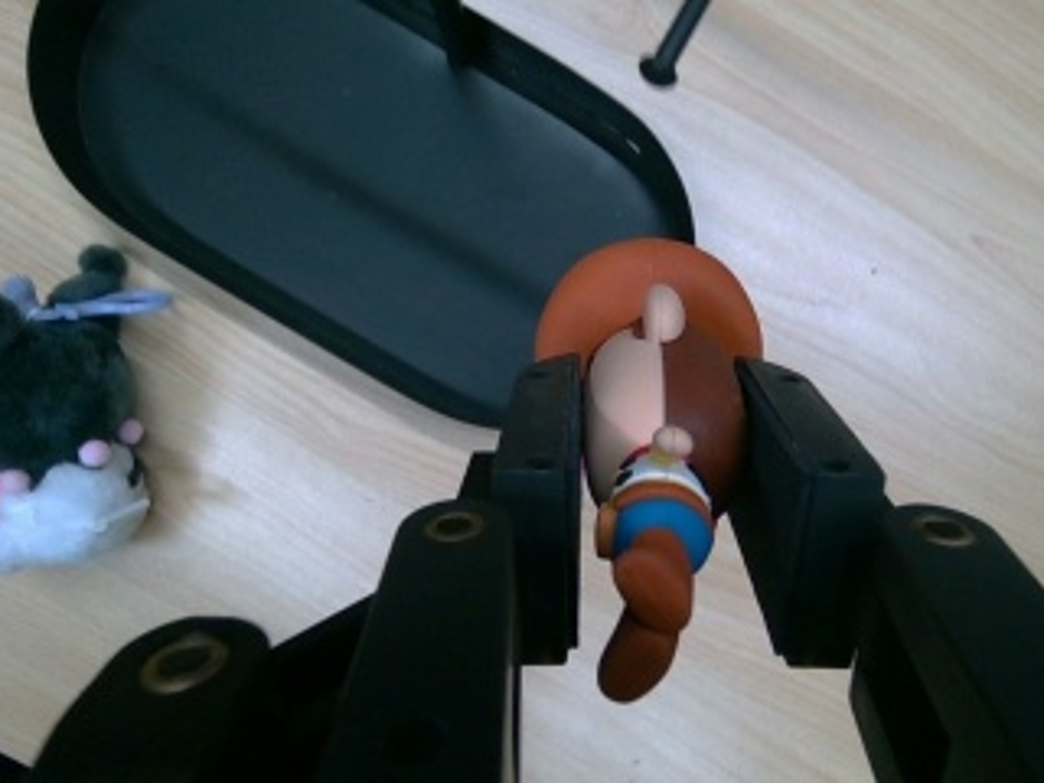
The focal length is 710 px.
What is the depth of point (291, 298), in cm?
31.9
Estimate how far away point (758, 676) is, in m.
0.331
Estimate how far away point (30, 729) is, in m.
0.315
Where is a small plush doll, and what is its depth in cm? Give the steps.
Location: (37, 380)
Endpoints: (41, 303), (52, 561)
Span in the image = √((52 - 41)² + (561 - 303)²) = 258 px
Actual span ≈ 10.1 cm
Distance from the camera = focal length × actual span / span in the image = 710 × 10.1 / 258 = 27.8 cm
